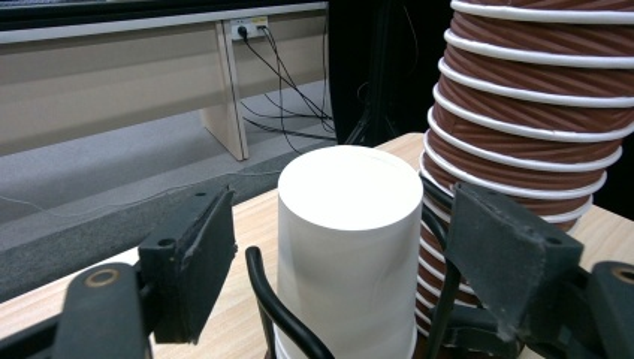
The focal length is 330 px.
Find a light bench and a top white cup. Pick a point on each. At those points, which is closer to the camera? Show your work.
Light bench: pixel (111, 68), depth ≈ 116.8 cm
Top white cup: pixel (347, 247), depth ≈ 12.1 cm
Compare the depths: 12.1 < 116.8
Closer to the camera: top white cup
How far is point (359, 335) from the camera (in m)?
0.14
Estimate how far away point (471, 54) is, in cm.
13.8
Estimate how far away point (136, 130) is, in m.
2.00
